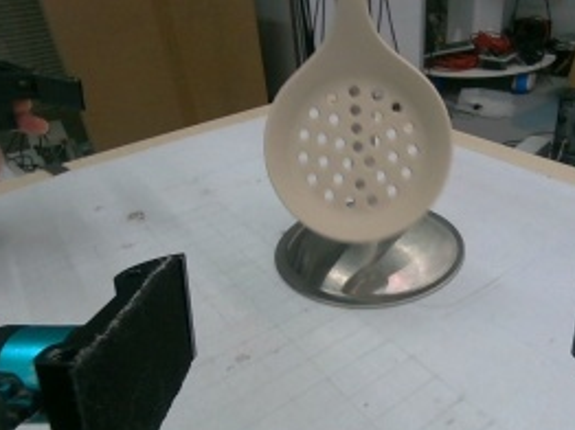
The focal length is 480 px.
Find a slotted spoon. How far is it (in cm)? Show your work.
Pixel: (358, 143)
Edges: (301, 71), (416, 221)
Size in the image = sqrt((416 - 301)**2 + (221 - 71)**2) = 189 px
True size ~ 12.0 cm
Distance = focal length * true size / size in the image = 480 * 12.0 / 189 = 30.5 cm
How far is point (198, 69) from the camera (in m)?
2.01
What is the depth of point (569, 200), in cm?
41.5
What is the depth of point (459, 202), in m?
0.43
